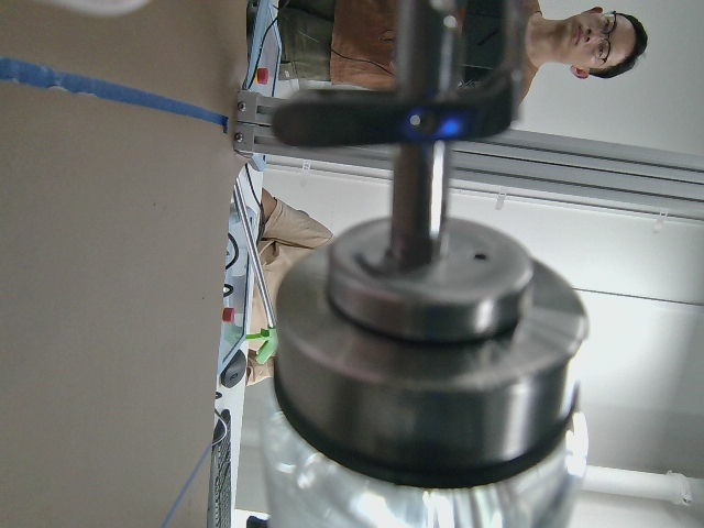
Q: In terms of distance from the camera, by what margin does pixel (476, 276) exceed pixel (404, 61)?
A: roughly 0.023m
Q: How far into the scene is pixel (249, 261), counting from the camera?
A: roughly 1.079m
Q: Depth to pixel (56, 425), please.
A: roughly 0.288m
